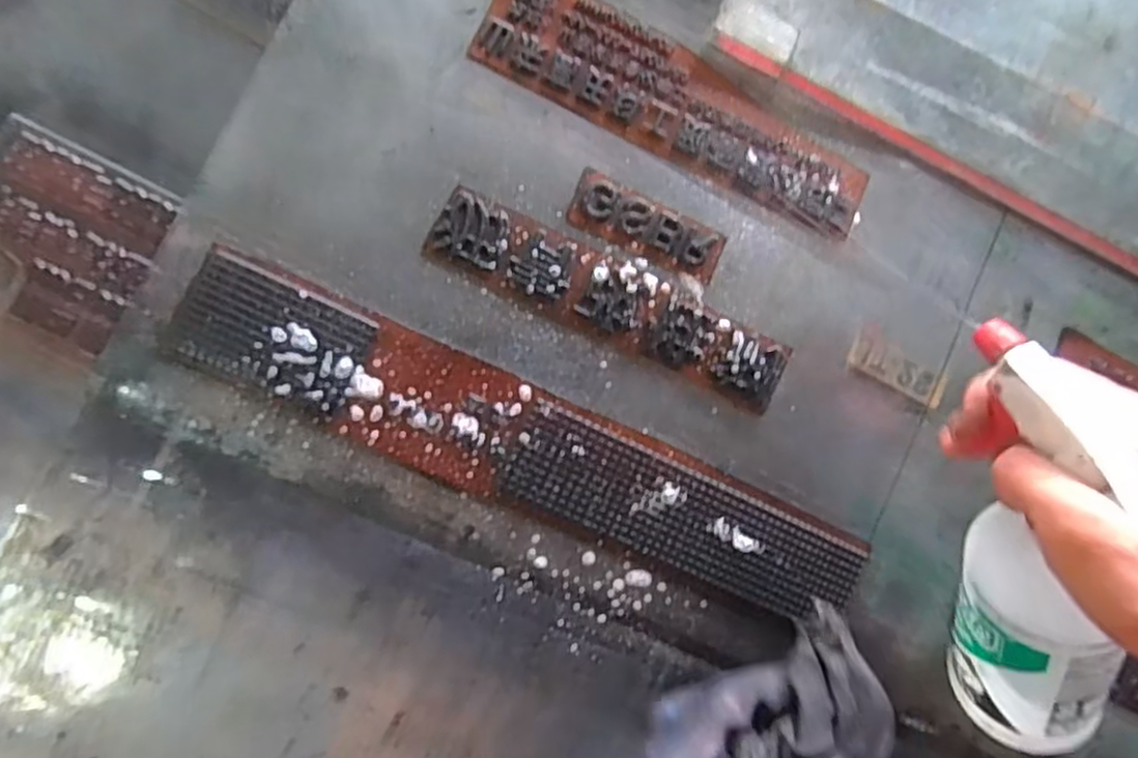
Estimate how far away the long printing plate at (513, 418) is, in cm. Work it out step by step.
Opposite edges: (181, 296), (848, 596)
Actual size ≈ 39.2 cm
Size in the image = sqrt((848 - 181)^2 + (596 - 296)^2) = 731 px
Focal length ≈ 730 px
Distance from the camera = focal length * actual size / size in the image = 730 * 39.2 / 731 = 39.1 cm
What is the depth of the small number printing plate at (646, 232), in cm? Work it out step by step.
Opposite edges: (574, 193), (720, 258)
Actual size ≈ 8.9 cm
Size in the image = sqrt((720 - 574)^2 + (258 - 193)^2) = 160 px
Distance from the camera = focal length * actual size / size in the image = 730 * 8.9 / 160 = 40.6 cm
